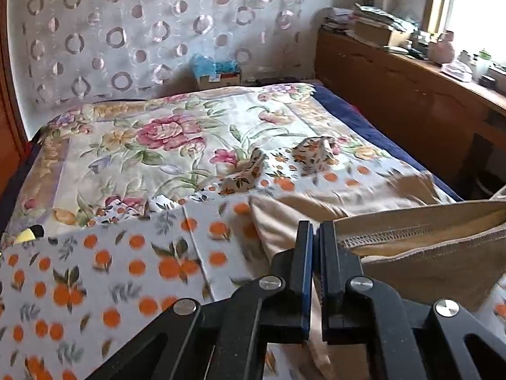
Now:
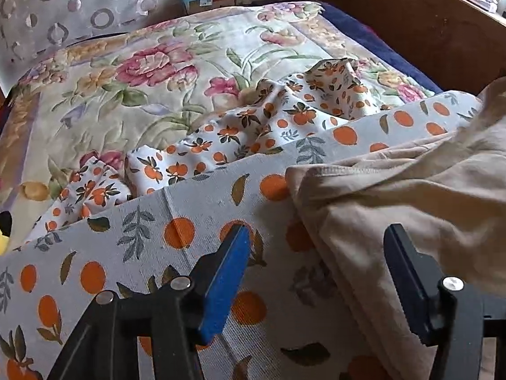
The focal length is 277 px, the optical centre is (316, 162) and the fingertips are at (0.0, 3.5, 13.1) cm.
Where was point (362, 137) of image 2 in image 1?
[298, 187]
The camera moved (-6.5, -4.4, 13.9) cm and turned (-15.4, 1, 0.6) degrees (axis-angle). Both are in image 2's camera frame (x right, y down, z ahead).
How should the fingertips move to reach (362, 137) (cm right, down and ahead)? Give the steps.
Same point in image 1: (298, 187)
Lens distortion: small
Without the rotation = (298, 187) rotated by (15.4, -1, -0.6) degrees = (293, 112)
Disparity in x = 293 − 362 = -69 px
Pixels from centre = 293 − 316 = -23 px
Depth = (focal length × move right − pixels from centre × move ahead) ÷ disparity = (277 × (-6.5) − (-23) × 13.9) ÷ (-69) = (-1800.5 − (-319.7)) ÷ (-69) = -1480.8 ÷ (-69) = 21.5 cm
Right of the camera = (x − centre x) × depth ÷ focal length = (362 − 316) × 21.5 ÷ 277 = 3.6 cm
Down from the camera = (y − centre y) × depth ÷ focal length = (137 − 162) × 21.5 ÷ 277 = -1.9 cm
From the fingertips = (right, down, depth) − fingertips = (3.6, -1.9, 21.5) − (0.0, 3.5, 13.1) = (3.6, -5.4, 8.4) cm
If I closed now, would that point be between the fingertips? no
